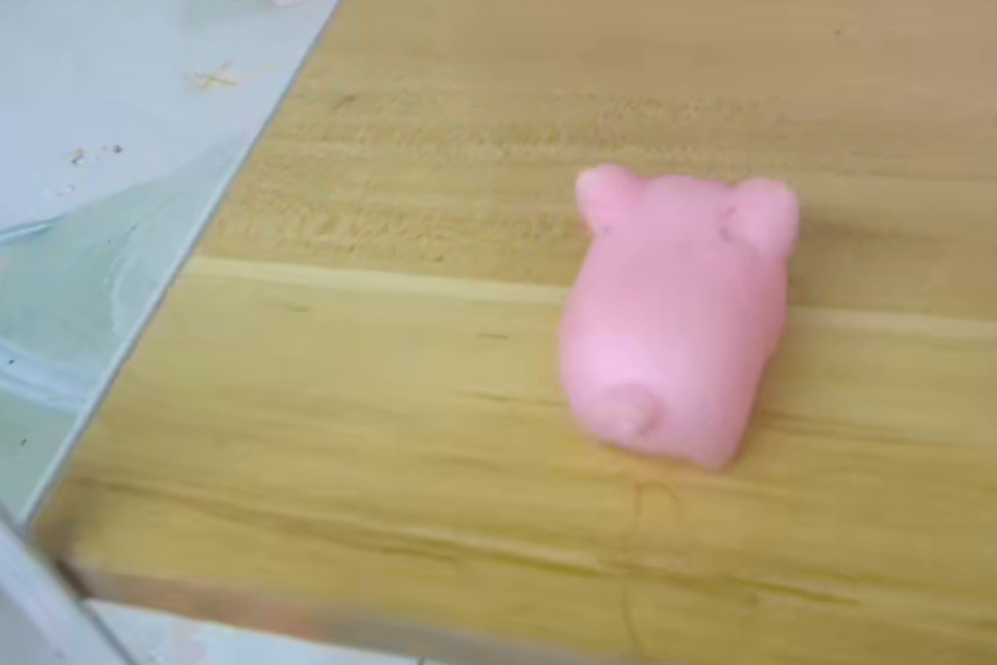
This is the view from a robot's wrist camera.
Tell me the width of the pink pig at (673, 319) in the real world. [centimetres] 3.0cm
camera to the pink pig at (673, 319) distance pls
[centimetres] 13.4cm
